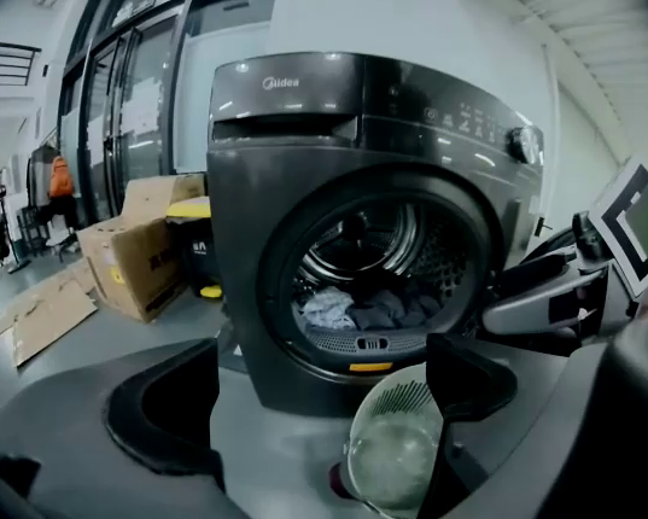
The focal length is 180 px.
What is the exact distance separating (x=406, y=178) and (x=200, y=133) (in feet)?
5.29

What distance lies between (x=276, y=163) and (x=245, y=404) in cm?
69.2

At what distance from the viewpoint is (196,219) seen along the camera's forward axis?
693 mm

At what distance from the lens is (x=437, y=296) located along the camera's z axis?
47.6 cm

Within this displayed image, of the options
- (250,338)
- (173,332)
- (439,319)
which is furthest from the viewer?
(173,332)

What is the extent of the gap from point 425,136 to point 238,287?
0.35 metres

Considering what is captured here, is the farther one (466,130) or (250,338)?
(250,338)

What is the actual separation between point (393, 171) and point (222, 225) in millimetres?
244

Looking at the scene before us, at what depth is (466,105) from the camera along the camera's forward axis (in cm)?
16.2

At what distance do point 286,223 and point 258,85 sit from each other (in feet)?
0.61

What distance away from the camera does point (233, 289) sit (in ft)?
0.94

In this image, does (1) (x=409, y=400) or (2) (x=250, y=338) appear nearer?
(2) (x=250, y=338)

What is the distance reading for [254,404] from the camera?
1.614 feet

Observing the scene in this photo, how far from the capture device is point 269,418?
46.2cm

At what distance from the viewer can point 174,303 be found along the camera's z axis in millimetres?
856

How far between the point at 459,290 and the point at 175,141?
197.3 cm

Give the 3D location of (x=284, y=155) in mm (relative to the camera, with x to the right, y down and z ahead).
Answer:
(-48, -126, 198)

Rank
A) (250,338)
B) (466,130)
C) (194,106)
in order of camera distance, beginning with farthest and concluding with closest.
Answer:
(194,106), (250,338), (466,130)

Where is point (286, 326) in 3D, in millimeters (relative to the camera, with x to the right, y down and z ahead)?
(-70, 127, 332)

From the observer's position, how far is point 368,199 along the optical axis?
8.97 inches

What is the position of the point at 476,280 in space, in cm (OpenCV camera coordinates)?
(29.7, 4.4, 29.8)

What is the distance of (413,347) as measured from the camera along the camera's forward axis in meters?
0.39

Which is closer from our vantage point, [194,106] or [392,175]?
[392,175]
